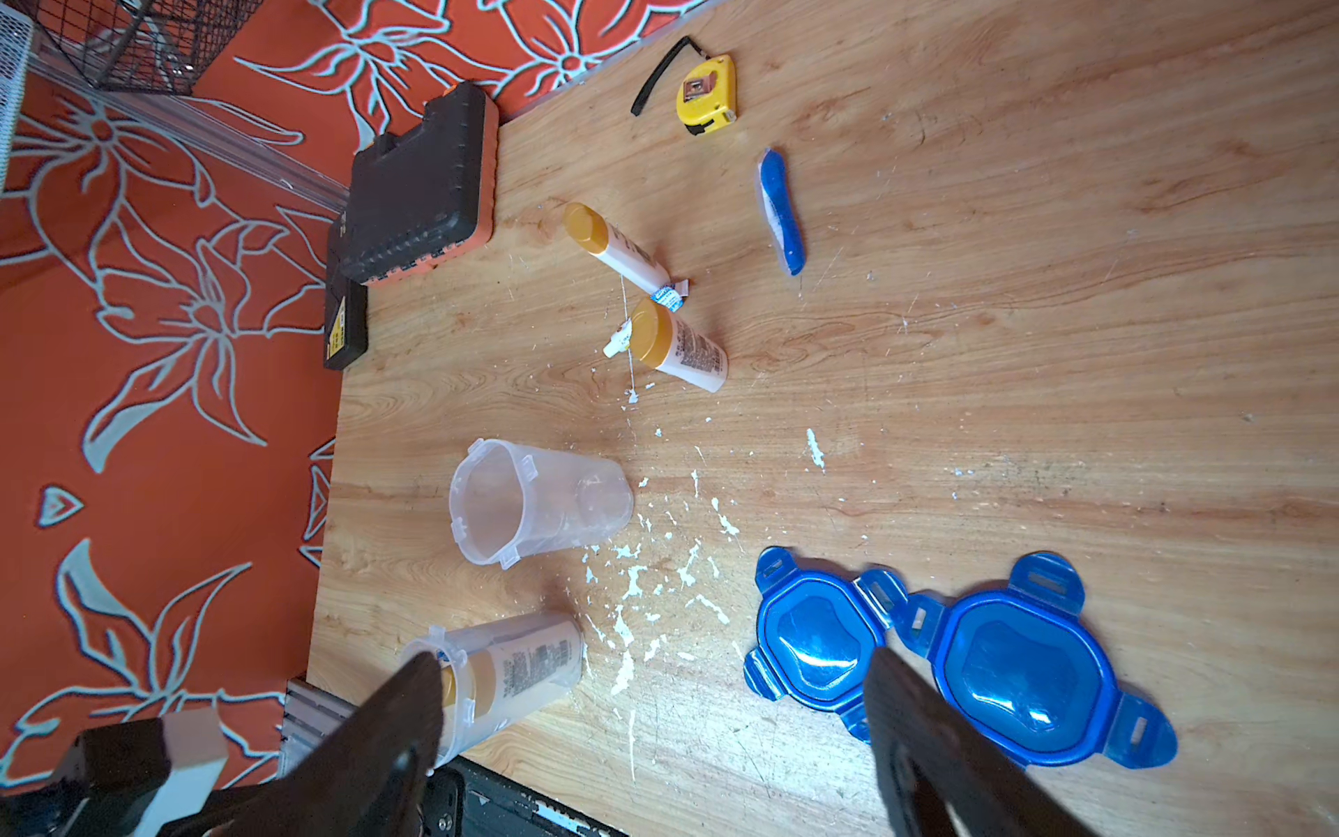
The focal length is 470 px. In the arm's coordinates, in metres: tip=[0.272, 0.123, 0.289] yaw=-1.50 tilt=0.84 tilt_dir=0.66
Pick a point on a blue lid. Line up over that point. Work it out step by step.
Blue lid: pixel (825, 617)
Going straight down, the gripper lands at: (866, 563)
Offset right in the picture ~ -0.027 m
Offset up in the picture ~ -0.034 m
Picture right, in the arm's axes = (cos(yaw), sin(yaw)) = (cos(-1.50), sin(-1.50)) = (0.071, -0.997)
Picture up, in the arm's axes = (-sin(yaw), cos(yaw)) = (0.997, 0.071)
Move = offset right * picture right + offset up * picture up = -0.027 * (0.071, -0.997) + (-0.034) * (0.997, 0.071) = (-0.036, 0.025) m
Target = tip + move = (0.272, 0.123) + (-0.036, 0.025) = (0.236, 0.148) m
Length of the move = sqrt((-0.036)**2 + 0.025**2) = 0.044 m
Lined up already (within 0.02 m)? 0.044 >= 0.02, so no
